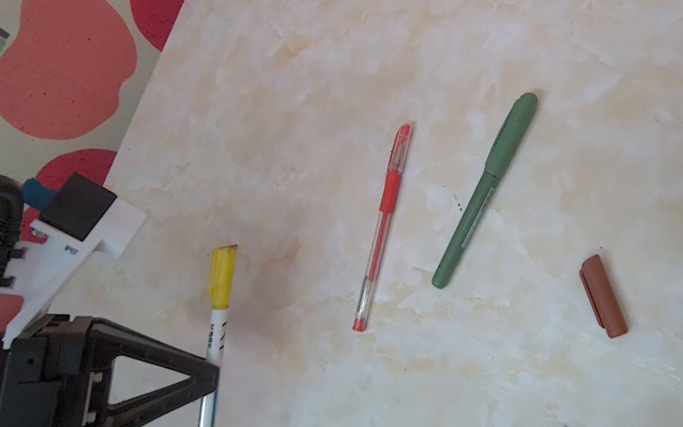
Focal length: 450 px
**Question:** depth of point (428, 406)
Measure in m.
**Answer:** About 0.285m from the camera.

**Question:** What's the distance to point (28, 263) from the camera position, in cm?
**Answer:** That's 28.0cm.

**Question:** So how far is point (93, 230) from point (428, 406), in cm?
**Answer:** roughly 21.7cm

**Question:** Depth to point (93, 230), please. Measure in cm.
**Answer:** Roughly 28.2cm from the viewpoint.

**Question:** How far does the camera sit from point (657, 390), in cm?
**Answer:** About 20.4cm.

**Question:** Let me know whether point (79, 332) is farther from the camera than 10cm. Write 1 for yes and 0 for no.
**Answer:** 1

